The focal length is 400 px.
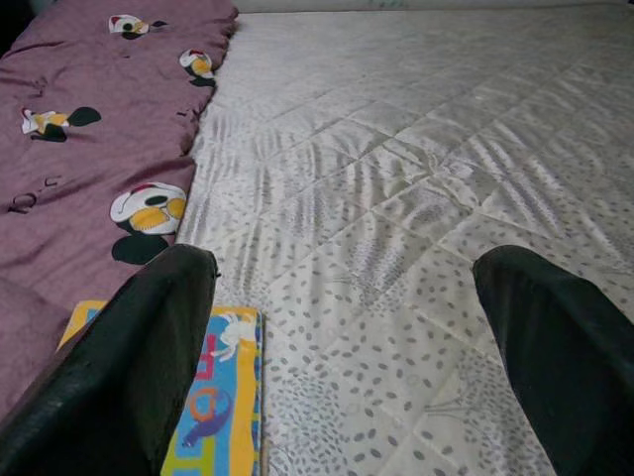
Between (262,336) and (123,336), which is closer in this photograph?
(123,336)

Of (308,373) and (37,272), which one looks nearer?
(308,373)

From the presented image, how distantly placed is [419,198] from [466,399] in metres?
0.268

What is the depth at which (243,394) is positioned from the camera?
328 millimetres

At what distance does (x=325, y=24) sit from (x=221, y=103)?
544 mm

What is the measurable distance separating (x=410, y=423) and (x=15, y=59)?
1008mm

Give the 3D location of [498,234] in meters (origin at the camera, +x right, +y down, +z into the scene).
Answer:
(0.213, 0.000, 0.473)

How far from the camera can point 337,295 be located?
0.411 m

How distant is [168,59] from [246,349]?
2.272 ft

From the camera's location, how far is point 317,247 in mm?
462

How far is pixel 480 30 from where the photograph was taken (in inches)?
42.41

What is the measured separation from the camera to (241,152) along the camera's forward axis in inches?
24.39

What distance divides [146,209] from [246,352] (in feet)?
0.760

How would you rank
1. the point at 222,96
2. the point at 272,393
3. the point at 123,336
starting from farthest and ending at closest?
the point at 222,96, the point at 272,393, the point at 123,336

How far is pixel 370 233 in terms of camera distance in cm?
47.7

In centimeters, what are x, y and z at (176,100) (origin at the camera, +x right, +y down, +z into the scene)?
(-24.6, -23.6, 71.6)

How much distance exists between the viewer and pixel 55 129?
63.3 centimetres

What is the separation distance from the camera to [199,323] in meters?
0.092

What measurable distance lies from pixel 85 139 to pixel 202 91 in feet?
0.774

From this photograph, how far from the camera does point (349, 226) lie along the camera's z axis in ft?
1.599

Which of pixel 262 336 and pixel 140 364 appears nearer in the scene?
pixel 140 364

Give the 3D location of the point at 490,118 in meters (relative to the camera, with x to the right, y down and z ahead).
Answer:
(0.301, -0.200, 0.697)

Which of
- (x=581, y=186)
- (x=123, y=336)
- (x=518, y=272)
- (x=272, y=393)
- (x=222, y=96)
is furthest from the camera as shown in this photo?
(x=222, y=96)
